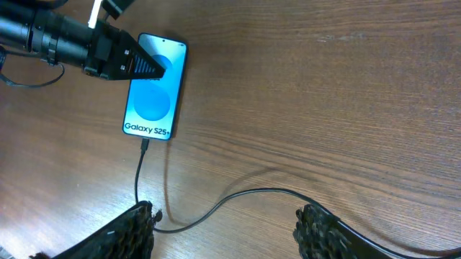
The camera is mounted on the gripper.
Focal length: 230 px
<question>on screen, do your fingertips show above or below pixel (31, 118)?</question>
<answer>below</answer>
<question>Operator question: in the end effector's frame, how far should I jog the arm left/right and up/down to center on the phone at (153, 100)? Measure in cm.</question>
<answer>left 12.0, then down 4.1</answer>
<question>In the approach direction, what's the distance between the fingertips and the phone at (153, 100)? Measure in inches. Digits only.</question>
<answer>11.0</answer>
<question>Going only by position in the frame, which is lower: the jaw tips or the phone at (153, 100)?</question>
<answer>the jaw tips</answer>
